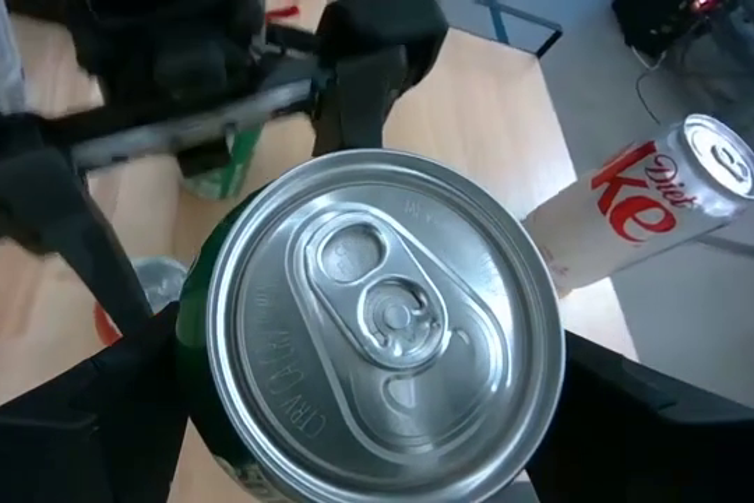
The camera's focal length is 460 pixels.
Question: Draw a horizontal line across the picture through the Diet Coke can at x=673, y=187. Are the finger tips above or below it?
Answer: Below.

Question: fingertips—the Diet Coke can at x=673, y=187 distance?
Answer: Approximately 22.5 centimeters.

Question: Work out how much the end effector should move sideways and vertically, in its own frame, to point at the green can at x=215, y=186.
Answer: Left: 9.6 centimeters; down: 3.6 centimeters.

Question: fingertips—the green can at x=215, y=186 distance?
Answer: Approximately 32.1 centimeters.

